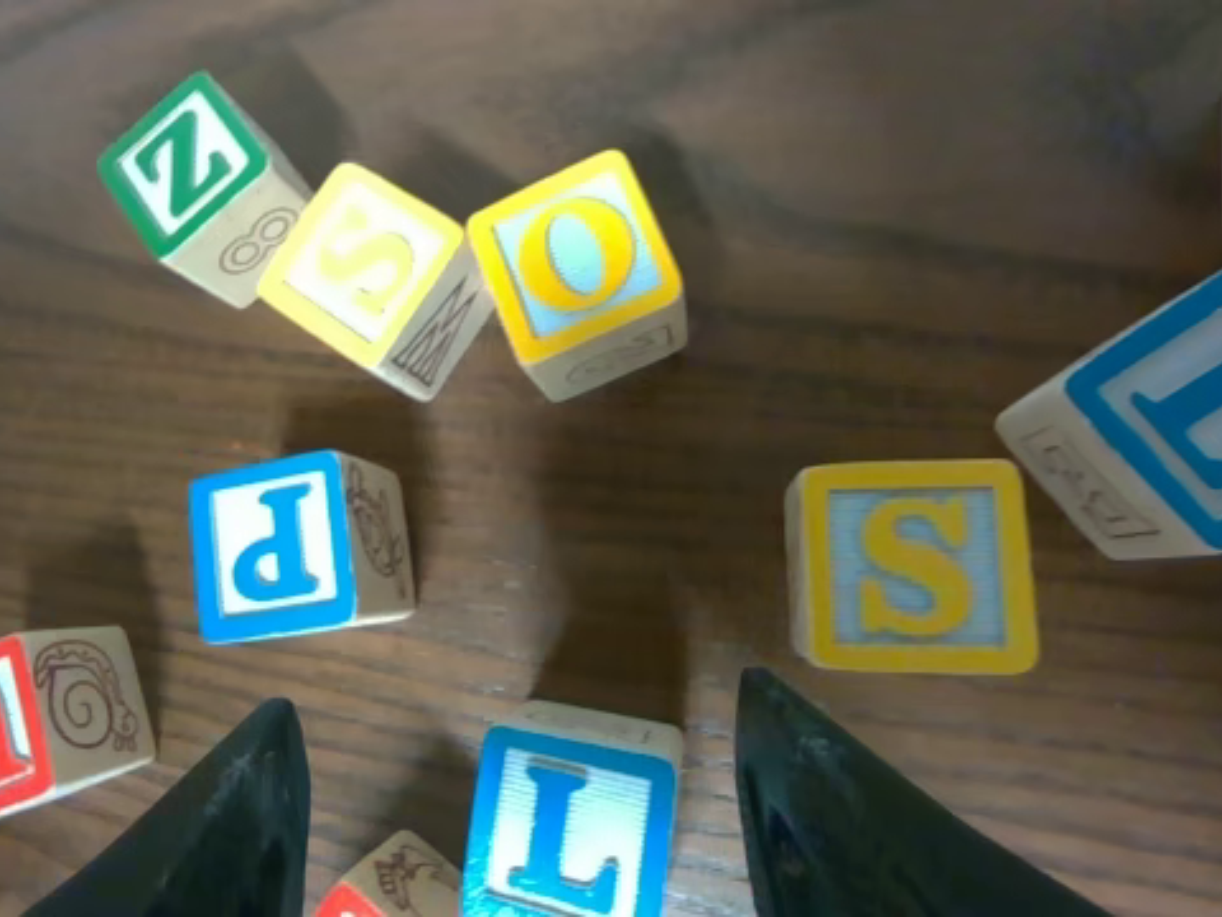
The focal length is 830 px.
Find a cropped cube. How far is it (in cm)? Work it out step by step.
Location: (907, 538)
Opposite edges: (912, 462), (912, 671)
Apparent size = 671 − 462 = 209 px
Actual size ≈ 3.0 cm
Depth = focal length × actual size / apparent size = 830 × 3.0 / 209 = 11.9 cm
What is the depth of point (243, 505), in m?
0.15
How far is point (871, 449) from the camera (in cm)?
14.9
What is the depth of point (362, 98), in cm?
18.8
